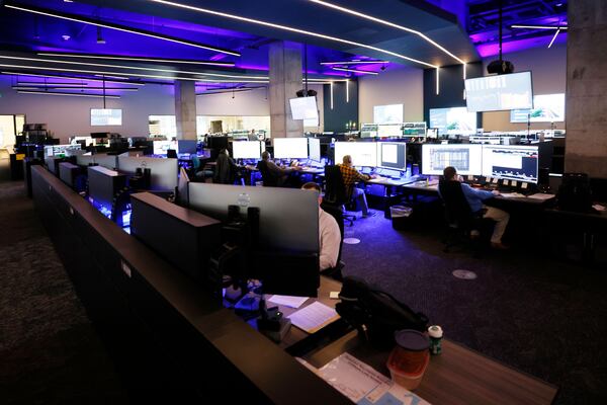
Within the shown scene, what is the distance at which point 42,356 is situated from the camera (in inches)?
108

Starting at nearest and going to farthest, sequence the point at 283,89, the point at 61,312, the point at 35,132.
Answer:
1. the point at 61,312
2. the point at 283,89
3. the point at 35,132

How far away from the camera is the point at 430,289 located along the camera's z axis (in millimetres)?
3770

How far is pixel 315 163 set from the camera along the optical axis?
8633 mm

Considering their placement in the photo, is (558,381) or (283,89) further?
(283,89)

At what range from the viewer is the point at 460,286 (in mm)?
3838

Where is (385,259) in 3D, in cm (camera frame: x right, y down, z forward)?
(95, 66, 465)

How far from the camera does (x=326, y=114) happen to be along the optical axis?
17.3 meters

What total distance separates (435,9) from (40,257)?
271 inches

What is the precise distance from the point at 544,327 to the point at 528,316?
0.62 feet

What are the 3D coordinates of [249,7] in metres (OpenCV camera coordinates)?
(-0.80, -2.86, 5.90)

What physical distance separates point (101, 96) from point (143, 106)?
1800 mm

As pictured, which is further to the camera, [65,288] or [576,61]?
[576,61]

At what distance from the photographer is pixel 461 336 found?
9.46ft

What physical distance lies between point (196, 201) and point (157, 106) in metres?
19.5

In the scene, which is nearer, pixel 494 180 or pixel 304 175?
pixel 494 180

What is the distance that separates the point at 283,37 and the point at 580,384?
714 centimetres

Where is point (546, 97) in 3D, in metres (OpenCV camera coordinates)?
(6.83, -2.94, 11.28)

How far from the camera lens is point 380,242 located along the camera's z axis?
211 inches

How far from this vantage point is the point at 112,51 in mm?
11188

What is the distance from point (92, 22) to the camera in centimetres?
662

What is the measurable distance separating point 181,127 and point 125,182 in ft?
43.6

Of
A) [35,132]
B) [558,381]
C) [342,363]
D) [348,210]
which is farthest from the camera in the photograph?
[35,132]
